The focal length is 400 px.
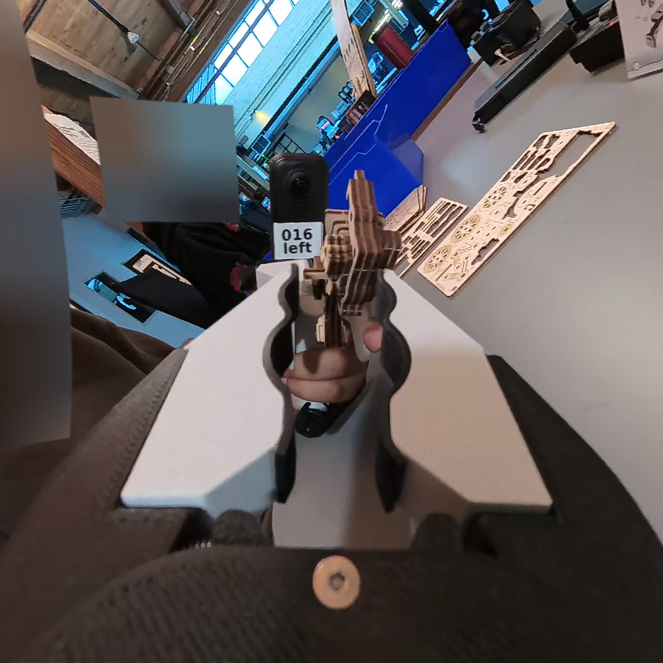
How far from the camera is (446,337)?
0.098 m

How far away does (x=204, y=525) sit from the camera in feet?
0.218

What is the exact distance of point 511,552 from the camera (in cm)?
5.9

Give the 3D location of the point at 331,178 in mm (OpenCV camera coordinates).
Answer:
(1, -302, 757)

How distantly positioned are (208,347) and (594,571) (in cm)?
8.1

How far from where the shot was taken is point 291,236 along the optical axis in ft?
1.016

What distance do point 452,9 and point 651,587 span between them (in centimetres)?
360.6

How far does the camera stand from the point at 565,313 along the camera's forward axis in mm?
203

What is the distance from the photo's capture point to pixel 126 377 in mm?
337

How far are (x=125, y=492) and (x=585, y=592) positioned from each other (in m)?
0.068

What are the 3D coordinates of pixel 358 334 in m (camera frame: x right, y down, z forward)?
(0.016, 0.000, 0.222)

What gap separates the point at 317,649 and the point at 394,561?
0.044 feet

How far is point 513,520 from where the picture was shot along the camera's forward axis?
0.205ft

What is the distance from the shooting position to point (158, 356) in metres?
0.404
